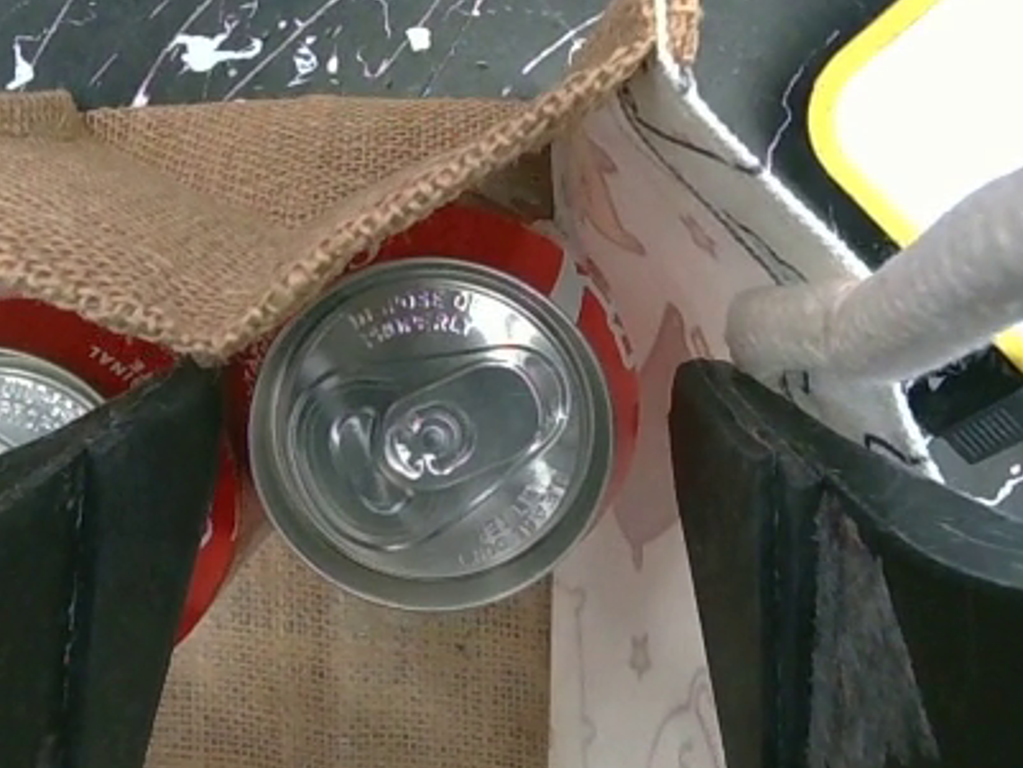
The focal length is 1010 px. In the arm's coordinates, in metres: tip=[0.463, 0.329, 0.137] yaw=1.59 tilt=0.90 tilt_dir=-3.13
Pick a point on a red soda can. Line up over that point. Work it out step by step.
Red soda can: at (445, 429)
Spot straight below the gripper: (447, 377)
Offset right in the image ≈ 0.000 m
Offset up in the image ≈ -0.007 m
Image right, in the arm's axes = (cos(yaw), sin(yaw)) = (cos(1.59), sin(1.59)) = (-0.019, 1.000)
Image up, in the arm's axes = (-sin(yaw), cos(yaw)) = (-1.000, -0.019)
Move = offset right × image right + offset up × image up = 0.000 × (-0.019, 1.000) + (-0.007) × (-1.000, -0.019) = (0.007, 0.000) m
New position = tip + move = (0.463, 0.329) + (0.007, 0.000) = (0.470, 0.329) m
Length of the move = √(0.007² + 0.000²) = 0.007 m
Lined up already (within 0.02 m)? 0.007 < 0.02, so yes
